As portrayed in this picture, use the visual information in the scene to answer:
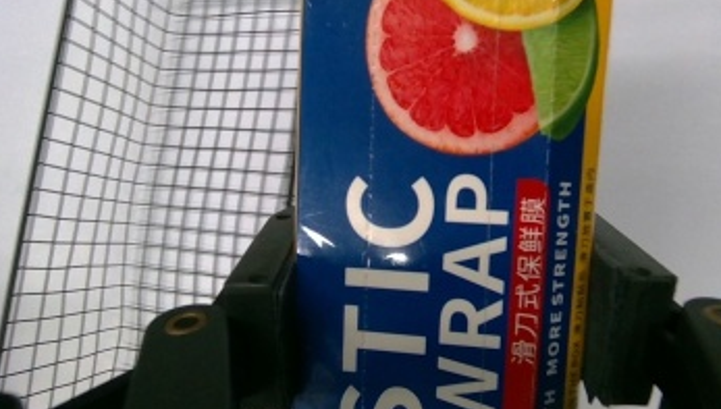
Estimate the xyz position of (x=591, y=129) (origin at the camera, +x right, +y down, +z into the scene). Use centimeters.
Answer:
(3.2, -1.0, 6.1)

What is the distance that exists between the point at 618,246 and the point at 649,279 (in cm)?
1.1

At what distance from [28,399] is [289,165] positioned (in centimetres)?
23.5

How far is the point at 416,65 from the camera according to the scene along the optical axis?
6.3 centimetres

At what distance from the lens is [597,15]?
0.059 metres

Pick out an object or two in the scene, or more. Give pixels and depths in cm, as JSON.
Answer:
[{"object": "basket", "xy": [150, 162], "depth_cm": 30.7}]

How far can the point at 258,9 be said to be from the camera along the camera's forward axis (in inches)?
11.70

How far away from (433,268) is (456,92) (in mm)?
25

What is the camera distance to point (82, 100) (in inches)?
12.71

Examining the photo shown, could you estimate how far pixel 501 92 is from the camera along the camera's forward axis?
6.1 centimetres

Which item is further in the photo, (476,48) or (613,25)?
(613,25)

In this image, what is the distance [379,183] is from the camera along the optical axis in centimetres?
6.5

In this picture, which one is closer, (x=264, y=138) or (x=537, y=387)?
(x=537, y=387)

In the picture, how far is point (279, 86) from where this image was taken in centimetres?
28.6

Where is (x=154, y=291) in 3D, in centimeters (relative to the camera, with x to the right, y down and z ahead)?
(-12.9, 5.5, 29.3)

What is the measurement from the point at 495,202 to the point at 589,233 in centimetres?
1.5

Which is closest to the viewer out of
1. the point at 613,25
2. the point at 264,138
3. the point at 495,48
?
the point at 495,48

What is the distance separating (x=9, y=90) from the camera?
1.163 feet
